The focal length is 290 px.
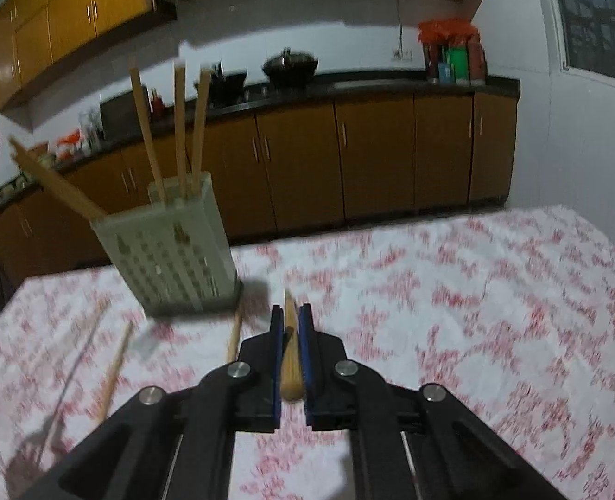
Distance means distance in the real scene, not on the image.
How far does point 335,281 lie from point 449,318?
0.466ft

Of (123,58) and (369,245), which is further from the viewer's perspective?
(123,58)

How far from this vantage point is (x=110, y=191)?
1341mm

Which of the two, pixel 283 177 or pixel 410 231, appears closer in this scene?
pixel 410 231

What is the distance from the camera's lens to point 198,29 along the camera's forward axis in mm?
1354

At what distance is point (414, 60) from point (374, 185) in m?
1.053

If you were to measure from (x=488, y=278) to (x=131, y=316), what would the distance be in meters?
0.464

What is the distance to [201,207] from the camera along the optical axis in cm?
23.7

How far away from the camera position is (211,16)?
1312 mm

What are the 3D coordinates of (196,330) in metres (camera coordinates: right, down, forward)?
(-0.124, 0.091, 0.295)

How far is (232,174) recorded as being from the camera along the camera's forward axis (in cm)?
138.3

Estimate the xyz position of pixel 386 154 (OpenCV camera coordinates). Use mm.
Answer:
(418, -492, 1388)

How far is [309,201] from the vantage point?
1506 mm

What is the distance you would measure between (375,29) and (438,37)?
0.430m

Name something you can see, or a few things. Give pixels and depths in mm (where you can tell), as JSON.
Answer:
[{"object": "thicker chopstick", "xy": [291, 359]}, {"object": "pale green perforated holder", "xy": [172, 248], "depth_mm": 259}, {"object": "worktop", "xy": [478, 313], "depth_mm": 266}]

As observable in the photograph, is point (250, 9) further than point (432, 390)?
Yes

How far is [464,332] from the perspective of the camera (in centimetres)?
24.9

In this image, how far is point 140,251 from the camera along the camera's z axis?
0.841 feet
